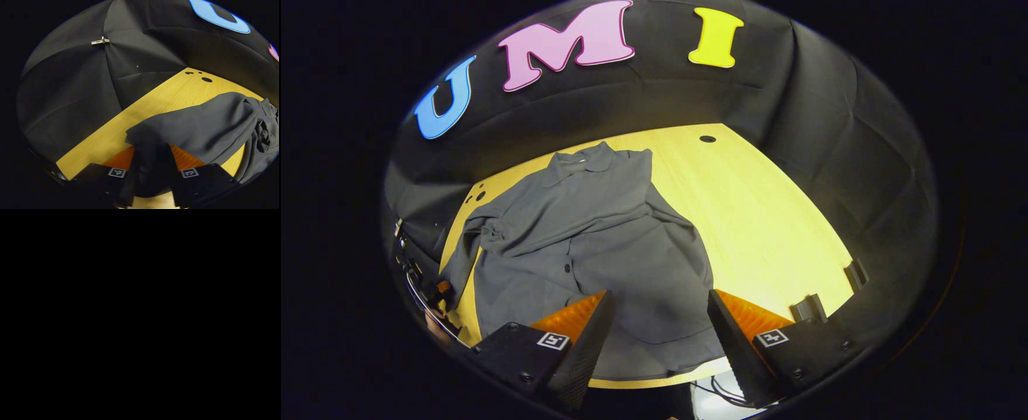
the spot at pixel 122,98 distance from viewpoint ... 57.5cm
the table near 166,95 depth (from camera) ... 25.8cm
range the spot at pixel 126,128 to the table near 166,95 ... 15.4cm
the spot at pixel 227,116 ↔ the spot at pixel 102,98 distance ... 55.5cm
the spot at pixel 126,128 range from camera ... 18.0cm
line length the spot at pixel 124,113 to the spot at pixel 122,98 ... 37.0cm
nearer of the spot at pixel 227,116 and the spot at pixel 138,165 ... the spot at pixel 138,165
